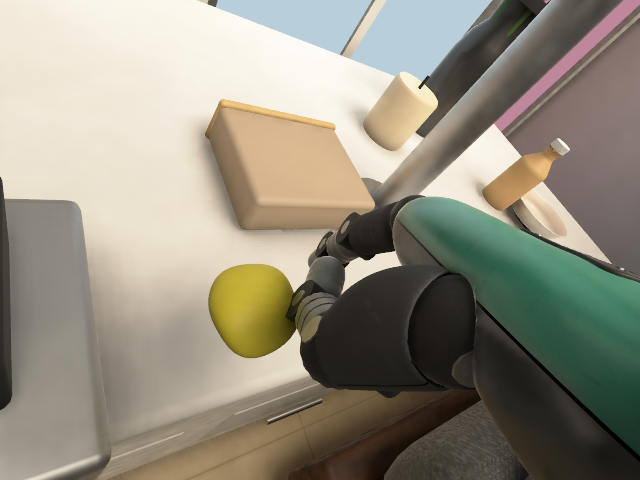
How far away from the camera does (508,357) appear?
0.074 metres

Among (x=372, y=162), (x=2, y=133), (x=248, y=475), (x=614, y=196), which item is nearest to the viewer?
(x=2, y=133)

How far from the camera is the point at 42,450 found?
0.177 meters

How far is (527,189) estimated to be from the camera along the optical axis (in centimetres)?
78.2

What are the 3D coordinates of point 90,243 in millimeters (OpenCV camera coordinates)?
(-195, 3, 309)

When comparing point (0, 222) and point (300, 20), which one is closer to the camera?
point (0, 222)

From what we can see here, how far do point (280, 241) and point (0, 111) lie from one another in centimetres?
29.2

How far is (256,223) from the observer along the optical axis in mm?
396

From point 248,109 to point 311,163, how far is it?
0.330 feet

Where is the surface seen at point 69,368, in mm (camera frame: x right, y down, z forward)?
(-139, 71, 201)

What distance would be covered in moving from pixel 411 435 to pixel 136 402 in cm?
86.6

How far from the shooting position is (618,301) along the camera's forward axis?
0.226 feet

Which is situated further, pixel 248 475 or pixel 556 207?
pixel 556 207

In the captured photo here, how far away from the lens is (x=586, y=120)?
4.828 feet

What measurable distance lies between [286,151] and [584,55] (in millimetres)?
1613

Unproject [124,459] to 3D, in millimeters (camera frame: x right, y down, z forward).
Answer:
(-341, 383, 632)

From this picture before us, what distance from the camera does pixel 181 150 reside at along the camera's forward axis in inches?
16.82

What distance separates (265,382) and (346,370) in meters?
0.224

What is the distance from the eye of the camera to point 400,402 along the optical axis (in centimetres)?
138.5

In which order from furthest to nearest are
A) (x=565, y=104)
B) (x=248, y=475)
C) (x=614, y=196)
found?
(x=565, y=104), (x=614, y=196), (x=248, y=475)

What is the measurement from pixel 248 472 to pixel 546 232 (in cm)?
97.2

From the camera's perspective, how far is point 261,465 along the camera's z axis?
101.4 cm

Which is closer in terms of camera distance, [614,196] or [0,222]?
[0,222]
